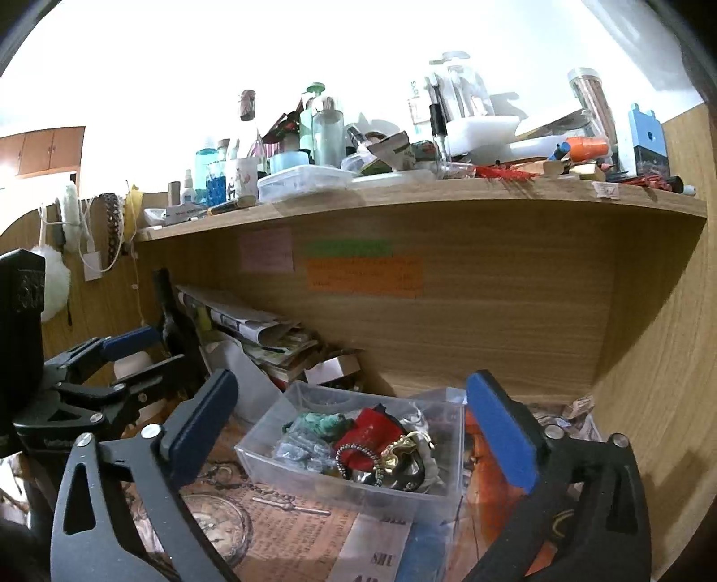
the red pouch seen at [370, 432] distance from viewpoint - 30.2 cm
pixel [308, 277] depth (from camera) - 49.9 cm
